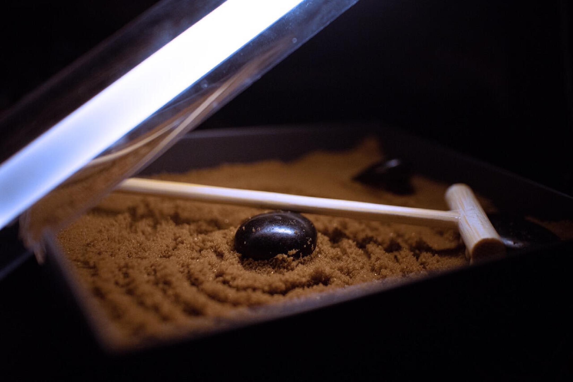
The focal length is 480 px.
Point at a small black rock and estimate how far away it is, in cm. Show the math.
Location: (276, 236)
Endpoints: (235, 238), (316, 232)
Size in pixels = √((316 − 235)² + (238 − 232)²) = 81 px
Real size ≈ 2.0 cm
Distance = focal length × real size / size in pixels = 480 × 2.0 / 81 = 11.9 cm
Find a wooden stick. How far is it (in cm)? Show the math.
Location: (455, 218)
Endpoints: (120, 183), (492, 226)
Size in pixels = √((492 − 120)² + (226 − 183)²) = 374 px
Real size ≈ 10.1 cm
Distance = focal length × real size / size in pixels = 480 × 10.1 / 374 = 13.0 cm
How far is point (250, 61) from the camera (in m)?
0.121
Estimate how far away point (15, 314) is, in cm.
11.4
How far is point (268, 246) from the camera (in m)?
0.115
